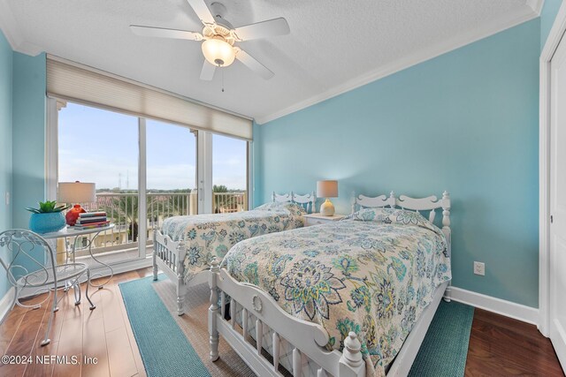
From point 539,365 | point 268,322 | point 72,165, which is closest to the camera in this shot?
point 268,322

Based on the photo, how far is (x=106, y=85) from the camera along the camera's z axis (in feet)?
9.46

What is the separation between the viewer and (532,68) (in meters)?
1.87

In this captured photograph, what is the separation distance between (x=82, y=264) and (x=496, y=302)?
3829mm

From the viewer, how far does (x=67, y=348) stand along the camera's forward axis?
1579mm

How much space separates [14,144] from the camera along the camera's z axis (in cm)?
229

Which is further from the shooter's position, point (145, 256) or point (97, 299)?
point (145, 256)

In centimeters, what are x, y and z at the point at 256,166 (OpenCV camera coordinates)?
(-56, -48, 478)

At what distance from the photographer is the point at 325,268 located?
1.04 meters

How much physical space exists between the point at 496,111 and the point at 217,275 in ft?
9.14

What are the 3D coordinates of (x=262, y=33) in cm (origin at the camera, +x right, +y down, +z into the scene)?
(-16, -120, 171)

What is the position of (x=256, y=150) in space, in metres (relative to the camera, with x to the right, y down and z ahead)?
(-0.58, -0.82, 4.77)

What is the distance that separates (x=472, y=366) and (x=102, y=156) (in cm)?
447

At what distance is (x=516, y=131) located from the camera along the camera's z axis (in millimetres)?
1934

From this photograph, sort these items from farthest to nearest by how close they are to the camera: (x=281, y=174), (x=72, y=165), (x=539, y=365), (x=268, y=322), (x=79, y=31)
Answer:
(x=281, y=174), (x=72, y=165), (x=79, y=31), (x=539, y=365), (x=268, y=322)

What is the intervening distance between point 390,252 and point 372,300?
470mm

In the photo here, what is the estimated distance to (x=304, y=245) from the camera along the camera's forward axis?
1399mm

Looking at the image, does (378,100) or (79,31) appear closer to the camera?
(79,31)

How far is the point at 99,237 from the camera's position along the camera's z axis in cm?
361

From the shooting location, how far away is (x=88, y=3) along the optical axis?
5.99ft

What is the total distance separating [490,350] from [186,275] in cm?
244

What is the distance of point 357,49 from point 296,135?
1766 mm

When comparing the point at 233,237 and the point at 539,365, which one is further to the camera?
the point at 233,237
